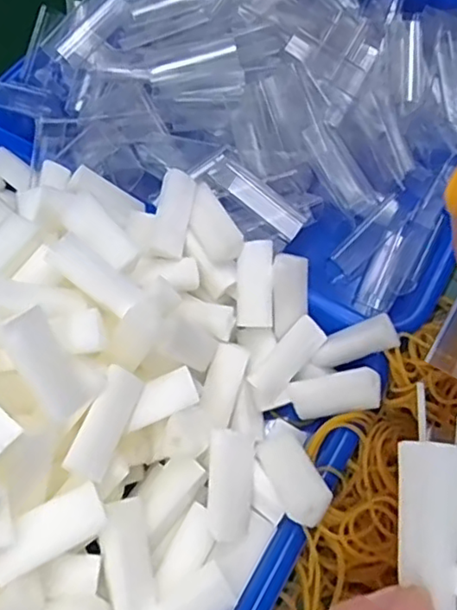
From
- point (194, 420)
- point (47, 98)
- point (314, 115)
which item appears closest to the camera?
point (194, 420)

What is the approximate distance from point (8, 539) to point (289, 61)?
0.273m

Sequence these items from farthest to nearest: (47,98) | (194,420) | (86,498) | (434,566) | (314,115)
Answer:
(47,98) > (314,115) > (194,420) > (86,498) > (434,566)

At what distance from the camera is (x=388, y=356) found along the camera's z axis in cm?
31.3

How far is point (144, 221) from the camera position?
1.066 ft

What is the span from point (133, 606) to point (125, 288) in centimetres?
13.3

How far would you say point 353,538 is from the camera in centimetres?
28.3

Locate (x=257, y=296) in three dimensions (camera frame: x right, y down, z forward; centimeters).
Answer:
(1.6, -0.5, 32.1)

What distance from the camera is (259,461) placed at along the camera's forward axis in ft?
0.985

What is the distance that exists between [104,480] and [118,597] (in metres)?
0.048

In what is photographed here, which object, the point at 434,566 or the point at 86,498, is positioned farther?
the point at 86,498

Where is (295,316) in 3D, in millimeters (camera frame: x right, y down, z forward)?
(36, 5, 327)

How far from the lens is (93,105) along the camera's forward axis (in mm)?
398

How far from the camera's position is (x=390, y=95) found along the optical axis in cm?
34.1

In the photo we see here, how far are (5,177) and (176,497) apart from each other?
0.235m

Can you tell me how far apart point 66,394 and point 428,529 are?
0.145 m

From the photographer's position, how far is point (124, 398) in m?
0.274

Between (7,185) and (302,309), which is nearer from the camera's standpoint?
(302,309)

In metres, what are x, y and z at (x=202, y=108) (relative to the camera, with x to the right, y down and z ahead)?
(-0.016, -0.121, 0.359)

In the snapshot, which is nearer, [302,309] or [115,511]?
[115,511]

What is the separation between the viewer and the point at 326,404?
31.2cm

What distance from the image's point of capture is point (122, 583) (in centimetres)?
27.1

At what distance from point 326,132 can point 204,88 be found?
0.080 meters
